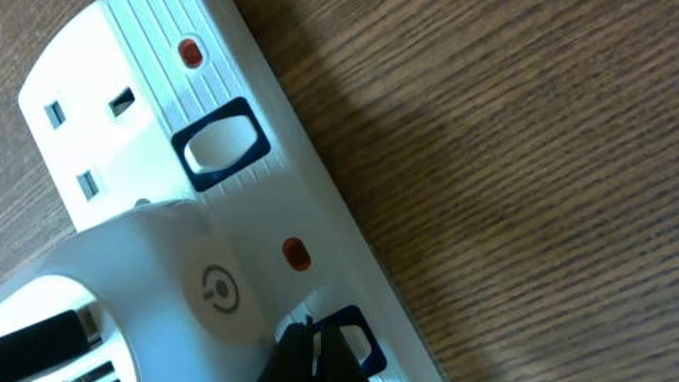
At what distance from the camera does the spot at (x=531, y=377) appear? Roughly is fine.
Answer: around 11cm
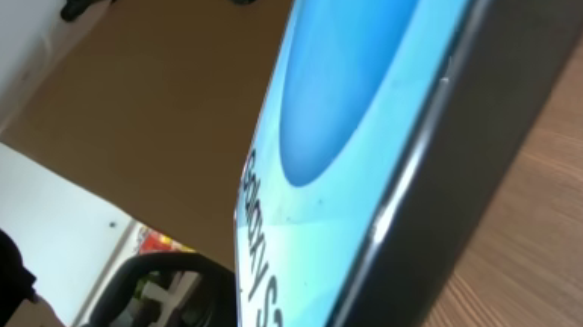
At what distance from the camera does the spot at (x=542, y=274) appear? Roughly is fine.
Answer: around 39cm
